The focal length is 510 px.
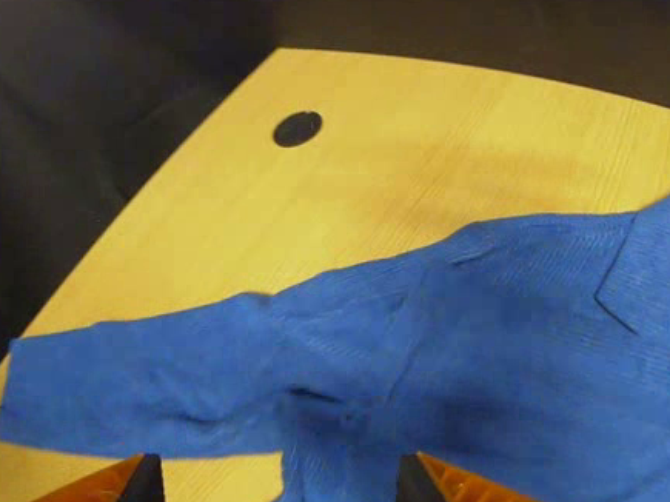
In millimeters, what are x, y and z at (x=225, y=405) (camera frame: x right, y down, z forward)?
(-74, 123, 324)

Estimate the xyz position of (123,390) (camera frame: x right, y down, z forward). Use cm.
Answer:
(-17.1, 13.1, 36.5)

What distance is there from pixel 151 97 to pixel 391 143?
0.448m

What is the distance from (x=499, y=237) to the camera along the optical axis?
323 mm

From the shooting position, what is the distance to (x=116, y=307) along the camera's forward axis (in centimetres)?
43.6

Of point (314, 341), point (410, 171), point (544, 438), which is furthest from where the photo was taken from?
point (410, 171)

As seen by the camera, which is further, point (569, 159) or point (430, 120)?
point (430, 120)

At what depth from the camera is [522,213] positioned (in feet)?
1.134

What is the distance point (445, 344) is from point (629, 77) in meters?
0.303

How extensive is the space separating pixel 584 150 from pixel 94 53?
2.112 feet

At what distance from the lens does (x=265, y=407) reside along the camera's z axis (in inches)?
12.18

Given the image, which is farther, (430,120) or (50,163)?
(50,163)

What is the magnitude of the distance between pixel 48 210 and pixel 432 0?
697 millimetres

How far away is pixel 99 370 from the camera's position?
1.269 ft

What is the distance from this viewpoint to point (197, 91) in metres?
0.711

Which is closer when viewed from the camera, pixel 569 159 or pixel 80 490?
pixel 80 490

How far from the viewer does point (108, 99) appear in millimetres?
665

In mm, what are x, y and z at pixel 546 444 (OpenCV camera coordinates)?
(119, 115, 233)

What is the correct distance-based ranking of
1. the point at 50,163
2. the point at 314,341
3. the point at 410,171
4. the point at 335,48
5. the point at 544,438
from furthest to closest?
the point at 50,163 > the point at 335,48 > the point at 410,171 > the point at 314,341 > the point at 544,438

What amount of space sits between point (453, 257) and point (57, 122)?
0.642 m

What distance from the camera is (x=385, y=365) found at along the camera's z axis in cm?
29.2

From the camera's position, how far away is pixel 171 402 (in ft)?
1.122

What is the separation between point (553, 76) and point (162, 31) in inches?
19.93
